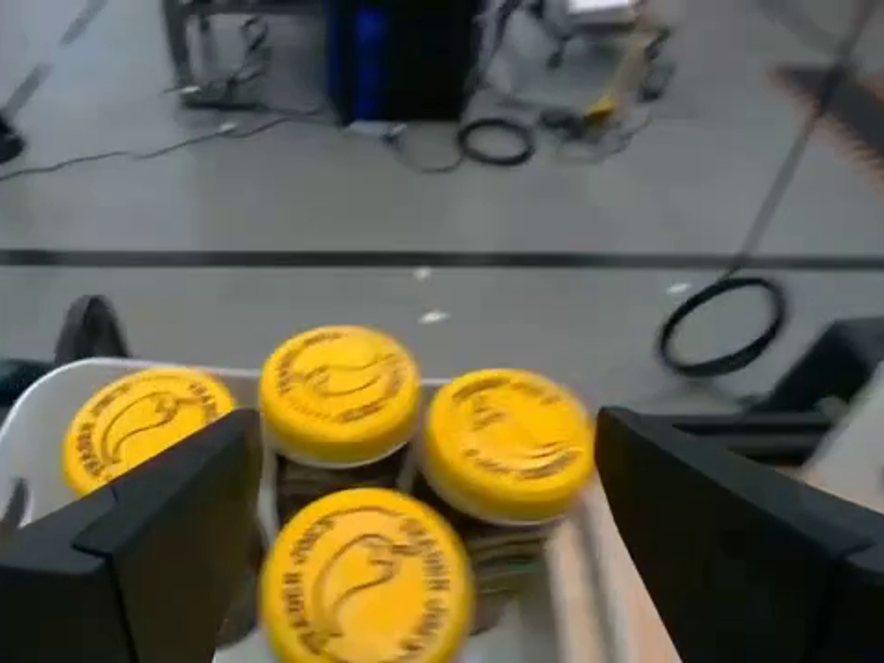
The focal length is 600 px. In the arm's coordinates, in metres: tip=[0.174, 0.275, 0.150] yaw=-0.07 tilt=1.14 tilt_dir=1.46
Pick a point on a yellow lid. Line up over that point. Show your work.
Yellow lid: pixel (365, 577)
Going straight down, the gripper lands at: (395, 551)
Gap right in the picture ≈ -0.008 m
Gap up in the picture ≈ -0.007 m
Picture right, in the arm's axes = (cos(yaw), sin(yaw)) = (cos(-0.07), sin(-0.07)) = (0.998, -0.070)
Picture up, in the arm's axes = (-sin(yaw), cos(yaw)) = (0.070, 0.998)
Move = gap right × picture right + gap up × picture up = -0.008 × (0.998, -0.070) + (-0.007) × (0.070, 0.998) = (-0.008, -0.006) m
Goal = tip + move = (0.174, 0.275) + (-0.008, -0.006) = (0.166, 0.269) m
Distance to move = √((-0.008)² + (-0.006)²) = 0.010 m
Lined up to begin with (within 0.02 m)? 0.010 < 0.02, so yes
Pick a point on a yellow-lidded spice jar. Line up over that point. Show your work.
Yellow-lidded spice jar: pixel (339, 376)
Going straight down, the gripper lands at: (395, 551)
Gap right in the picture ≈ -0.015 m
Gap up in the picture ≈ 0.054 m
Picture right, in the arm's axes = (cos(yaw), sin(yaw)) = (cos(-0.07), sin(-0.07)) = (0.998, -0.070)
Picture up, in the arm's axes = (-sin(yaw), cos(yaw)) = (0.070, 0.998)
Move = gap right × picture right + gap up × picture up = -0.015 × (0.998, -0.070) + 0.054 × (0.070, 0.998) = (-0.011, 0.055) m
Goal = tip + move = (0.174, 0.275) + (-0.011, 0.055) = (0.163, 0.330) m
Distance to move = √((-0.011)² + 0.055²) = 0.056 m
Lined up to begin with (within 0.02 m)? 0.056 ≥ 0.02, so no
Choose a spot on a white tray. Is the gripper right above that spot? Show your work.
White tray: pixel (566, 625)
Going straight down, the gripper lands at: (395, 551)
Gap right in the picture ≈ 0.062 m
Gap up in the picture ≈ 0.005 m (measured parallel to the ground, though from here the point appears below the landing spot)
Picture right, in the arm's axes = (cos(yaw), sin(yaw)) = (cos(-0.07), sin(-0.07)) = (0.998, -0.070)
Picture up, in the arm's axes = (-sin(yaw), cos(yaw)) = (0.070, 0.998)
Move = gap right × picture right + gap up × picture up = 0.062 × (0.998, -0.070) + 0.005 × (0.070, 0.998) = (0.062, 0.001) m
Goal = tip + move = (0.174, 0.275) + (0.062, 0.001) = (0.236, 0.276) m
Distance to move = √(0.062² + 0.001²) = 0.062 m
Lined up (within 0.02 m)? 0.062 ≥ 0.02, so no
